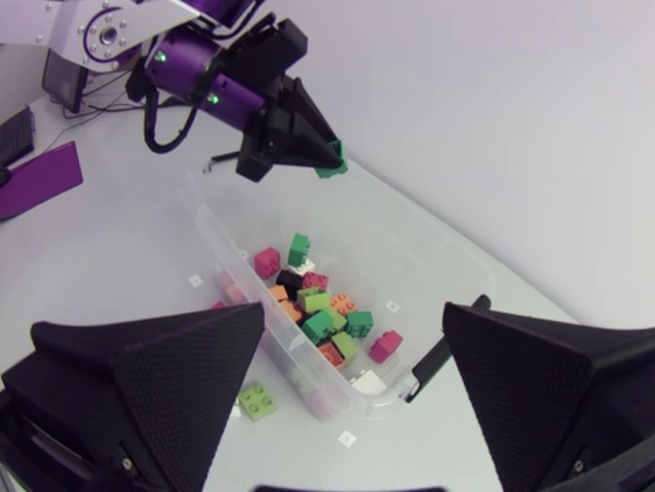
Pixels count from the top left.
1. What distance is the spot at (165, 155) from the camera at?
61 cm
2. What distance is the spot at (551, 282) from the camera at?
50 cm
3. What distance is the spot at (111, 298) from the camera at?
35 cm
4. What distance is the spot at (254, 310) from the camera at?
10 cm
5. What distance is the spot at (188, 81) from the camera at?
20 cm
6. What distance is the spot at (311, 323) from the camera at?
33 cm
